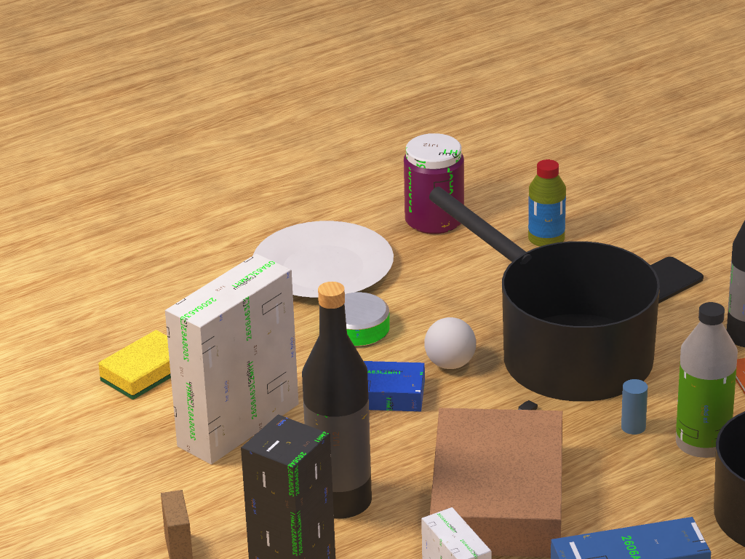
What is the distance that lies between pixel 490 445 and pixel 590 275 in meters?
0.382

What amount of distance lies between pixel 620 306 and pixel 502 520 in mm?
501

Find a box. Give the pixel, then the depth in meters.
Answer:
[396,386], 2.922 meters

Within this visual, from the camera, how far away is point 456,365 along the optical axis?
117.11 inches

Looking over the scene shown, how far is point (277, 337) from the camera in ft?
9.377

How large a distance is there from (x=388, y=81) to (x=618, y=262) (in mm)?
751

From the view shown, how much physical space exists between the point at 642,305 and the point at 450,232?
0.365m

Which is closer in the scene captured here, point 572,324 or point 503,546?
point 503,546

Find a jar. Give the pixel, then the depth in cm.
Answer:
[429, 173], 321.5 cm

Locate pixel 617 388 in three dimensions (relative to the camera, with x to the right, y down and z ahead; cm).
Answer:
(30.9, 13.7, 293.4)

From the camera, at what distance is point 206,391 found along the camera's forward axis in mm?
2784

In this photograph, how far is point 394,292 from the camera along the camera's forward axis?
3153 mm

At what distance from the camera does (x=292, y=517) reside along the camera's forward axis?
252.9 centimetres

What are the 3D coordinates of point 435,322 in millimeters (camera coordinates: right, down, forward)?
(81, 55, 2988)

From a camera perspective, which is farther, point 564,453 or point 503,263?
point 503,263

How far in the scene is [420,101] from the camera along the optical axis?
359.7 cm

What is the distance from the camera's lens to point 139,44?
3782 mm

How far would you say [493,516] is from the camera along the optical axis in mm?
2657
